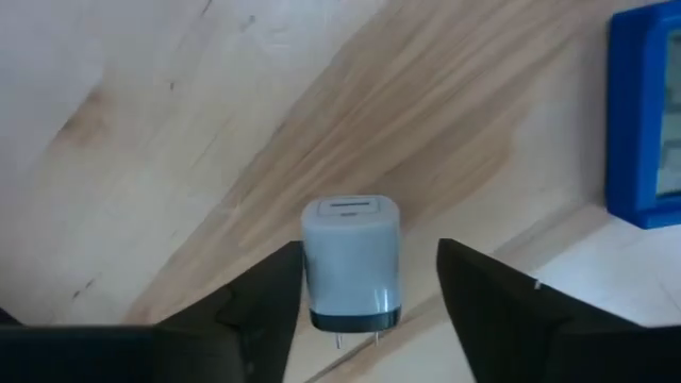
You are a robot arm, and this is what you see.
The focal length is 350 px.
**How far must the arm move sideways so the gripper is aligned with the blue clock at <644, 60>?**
7.1 cm to the right or so.

